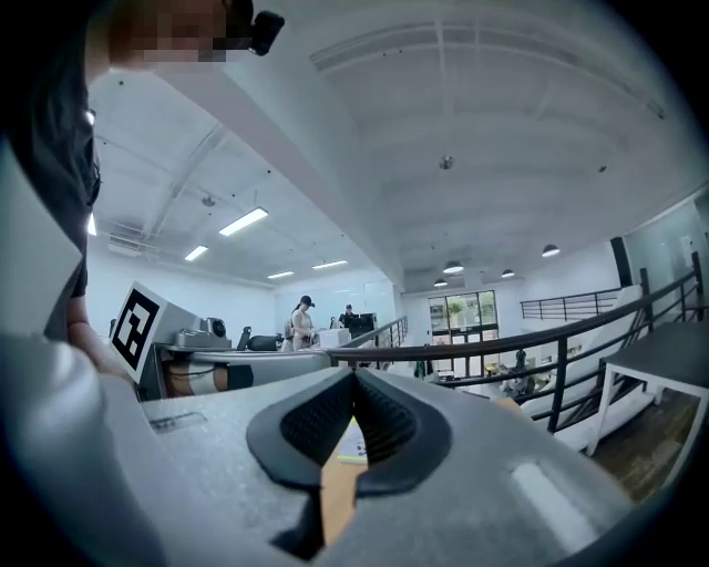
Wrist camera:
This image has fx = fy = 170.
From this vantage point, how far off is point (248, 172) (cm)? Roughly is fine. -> 219 centimetres
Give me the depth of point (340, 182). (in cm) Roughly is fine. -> 131 centimetres
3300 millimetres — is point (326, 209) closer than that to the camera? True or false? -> true
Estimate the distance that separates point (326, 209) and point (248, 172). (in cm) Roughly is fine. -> 211 centimetres
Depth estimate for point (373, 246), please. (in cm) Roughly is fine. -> 228 centimetres
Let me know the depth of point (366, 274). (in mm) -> 5607 millimetres
